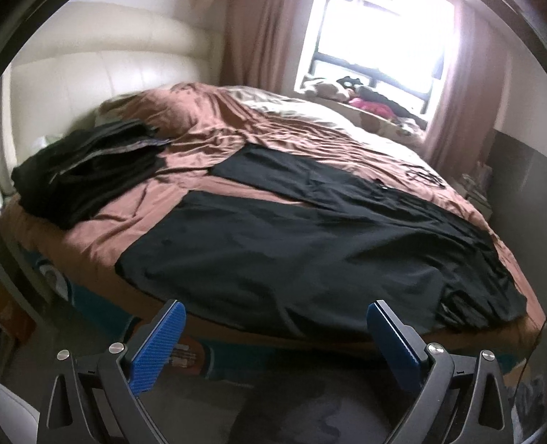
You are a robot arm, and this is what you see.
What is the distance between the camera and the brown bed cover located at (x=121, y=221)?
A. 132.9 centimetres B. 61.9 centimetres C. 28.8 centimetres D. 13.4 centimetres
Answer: C
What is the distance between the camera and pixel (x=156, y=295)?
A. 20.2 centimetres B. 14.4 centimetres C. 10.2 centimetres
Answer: A
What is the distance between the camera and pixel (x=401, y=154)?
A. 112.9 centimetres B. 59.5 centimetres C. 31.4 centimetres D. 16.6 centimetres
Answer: A
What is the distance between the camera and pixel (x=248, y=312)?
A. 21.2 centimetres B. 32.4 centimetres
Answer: A
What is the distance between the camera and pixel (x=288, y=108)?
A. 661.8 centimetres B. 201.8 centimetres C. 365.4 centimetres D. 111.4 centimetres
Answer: D
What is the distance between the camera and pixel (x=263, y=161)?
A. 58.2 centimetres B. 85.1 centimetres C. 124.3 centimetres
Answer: A
